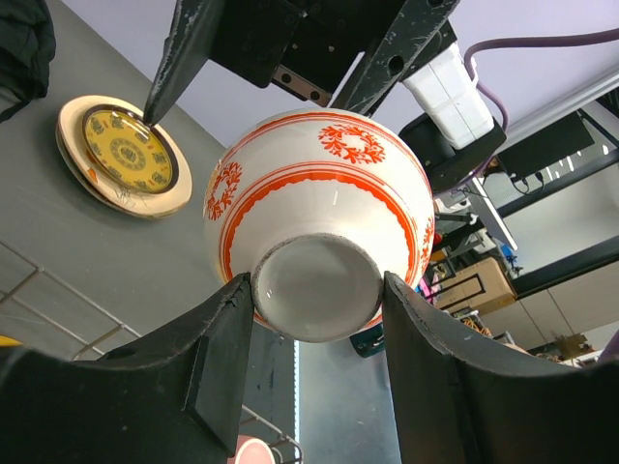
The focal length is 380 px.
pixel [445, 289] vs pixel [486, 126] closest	Pixel [486, 126].
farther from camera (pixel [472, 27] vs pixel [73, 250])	Pixel [472, 27].
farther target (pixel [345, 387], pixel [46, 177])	Pixel [345, 387].
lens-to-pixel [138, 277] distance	0.497 metres.
